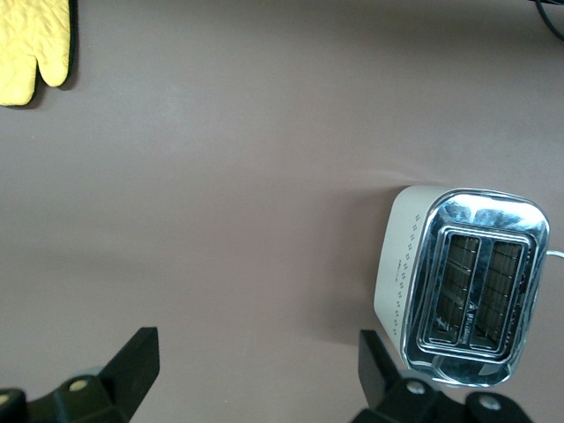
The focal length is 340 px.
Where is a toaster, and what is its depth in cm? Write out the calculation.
Location: (463, 256)
Endpoints: (435, 379), (477, 189)
Size in the image = √((477 − 435)² + (379 − 189)²) = 195 px
True size ≈ 24.3 cm
Depth = focal length × true size ÷ size in the image = 340 × 24.3 ÷ 195 = 42.4 cm
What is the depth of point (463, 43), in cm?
55.1
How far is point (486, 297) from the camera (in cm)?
45.1
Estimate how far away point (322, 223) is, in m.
0.589
